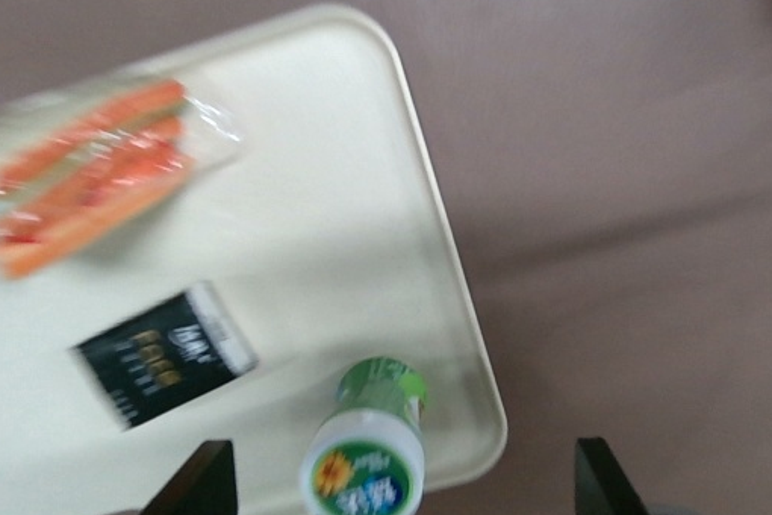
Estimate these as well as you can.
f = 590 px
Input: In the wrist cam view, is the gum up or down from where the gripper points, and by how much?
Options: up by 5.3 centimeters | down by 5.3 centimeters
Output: down by 5.3 centimeters
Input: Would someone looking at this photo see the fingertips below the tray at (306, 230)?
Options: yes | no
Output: yes
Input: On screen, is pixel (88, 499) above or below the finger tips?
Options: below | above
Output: below
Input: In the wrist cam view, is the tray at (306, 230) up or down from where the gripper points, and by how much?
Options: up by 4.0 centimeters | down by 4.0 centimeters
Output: up by 4.0 centimeters
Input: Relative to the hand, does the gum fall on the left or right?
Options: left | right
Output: left
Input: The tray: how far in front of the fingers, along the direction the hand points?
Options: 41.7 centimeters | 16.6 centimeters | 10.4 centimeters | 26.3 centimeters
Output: 16.6 centimeters
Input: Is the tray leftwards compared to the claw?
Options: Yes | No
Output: Yes
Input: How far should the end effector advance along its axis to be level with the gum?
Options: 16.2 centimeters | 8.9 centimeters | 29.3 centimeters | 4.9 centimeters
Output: 8.9 centimeters
